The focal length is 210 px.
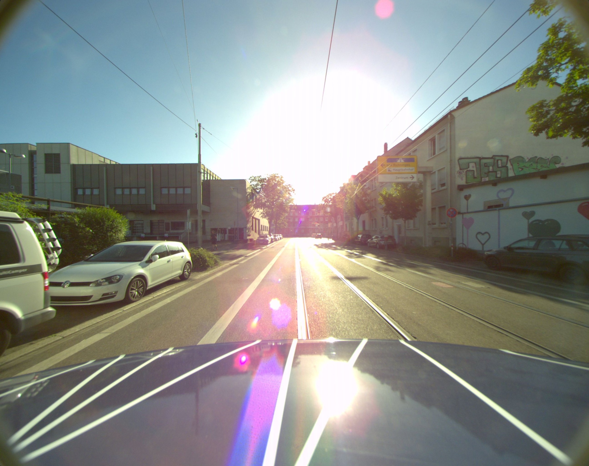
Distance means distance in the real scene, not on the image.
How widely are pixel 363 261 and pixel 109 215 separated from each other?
12.8 metres

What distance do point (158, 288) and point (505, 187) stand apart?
715 inches

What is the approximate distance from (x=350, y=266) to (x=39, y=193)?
52269 millimetres

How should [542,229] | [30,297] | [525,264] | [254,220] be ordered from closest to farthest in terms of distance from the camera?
1. [30,297]
2. [525,264]
3. [542,229]
4. [254,220]

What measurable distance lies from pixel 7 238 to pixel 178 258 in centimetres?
446

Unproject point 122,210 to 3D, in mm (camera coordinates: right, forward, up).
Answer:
(-29531, 35339, 4305)

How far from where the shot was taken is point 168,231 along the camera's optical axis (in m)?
39.0

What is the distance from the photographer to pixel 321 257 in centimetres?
1437

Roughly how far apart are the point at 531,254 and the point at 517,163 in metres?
12.9

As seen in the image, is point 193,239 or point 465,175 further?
point 193,239

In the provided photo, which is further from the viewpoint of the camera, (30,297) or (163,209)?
(163,209)

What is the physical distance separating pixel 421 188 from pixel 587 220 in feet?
27.5

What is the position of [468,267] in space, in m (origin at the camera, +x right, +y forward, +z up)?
(8.75, 10.47, -1.62)

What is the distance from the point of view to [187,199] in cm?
3508

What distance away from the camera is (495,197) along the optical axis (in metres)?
12.9

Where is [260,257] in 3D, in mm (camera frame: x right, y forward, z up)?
(-2678, 15805, -1653)

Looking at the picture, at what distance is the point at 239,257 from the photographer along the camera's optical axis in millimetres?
15409

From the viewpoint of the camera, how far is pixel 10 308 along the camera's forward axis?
2785mm

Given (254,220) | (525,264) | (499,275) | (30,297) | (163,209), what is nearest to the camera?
(30,297)

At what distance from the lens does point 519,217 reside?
440 inches

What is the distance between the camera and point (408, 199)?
650 inches

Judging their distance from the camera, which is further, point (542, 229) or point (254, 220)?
point (254, 220)

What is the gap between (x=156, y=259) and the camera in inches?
247
